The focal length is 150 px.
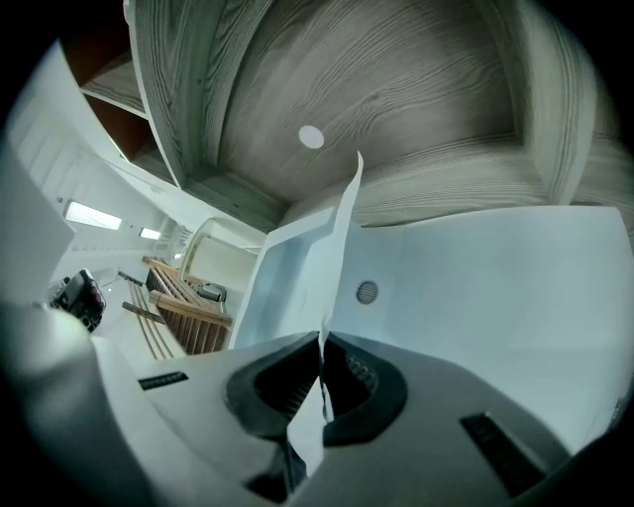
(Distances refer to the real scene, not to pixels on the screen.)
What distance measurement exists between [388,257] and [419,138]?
19.1 centimetres

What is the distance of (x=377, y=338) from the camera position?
135 mm

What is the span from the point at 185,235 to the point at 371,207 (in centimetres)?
520.9

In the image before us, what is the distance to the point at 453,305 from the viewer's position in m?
0.098

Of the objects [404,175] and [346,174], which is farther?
[346,174]

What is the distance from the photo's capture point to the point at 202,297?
2.605 m

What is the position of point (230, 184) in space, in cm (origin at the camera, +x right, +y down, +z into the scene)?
(-28.6, -22.9, 42.0)

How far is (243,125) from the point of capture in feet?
0.766

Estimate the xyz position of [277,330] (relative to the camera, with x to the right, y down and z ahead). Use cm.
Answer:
(-7.7, 14.4, 26.2)

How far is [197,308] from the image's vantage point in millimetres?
1719

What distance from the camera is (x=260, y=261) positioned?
30.7 centimetres

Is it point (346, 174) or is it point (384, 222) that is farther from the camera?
point (346, 174)

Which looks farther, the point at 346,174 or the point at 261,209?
the point at 261,209

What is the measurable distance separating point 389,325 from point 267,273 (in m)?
0.254

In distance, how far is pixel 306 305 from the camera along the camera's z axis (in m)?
0.231

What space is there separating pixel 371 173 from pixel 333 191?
0.105 m

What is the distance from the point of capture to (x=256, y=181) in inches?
17.21

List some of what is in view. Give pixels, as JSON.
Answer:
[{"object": "paper", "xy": [342, 223]}]
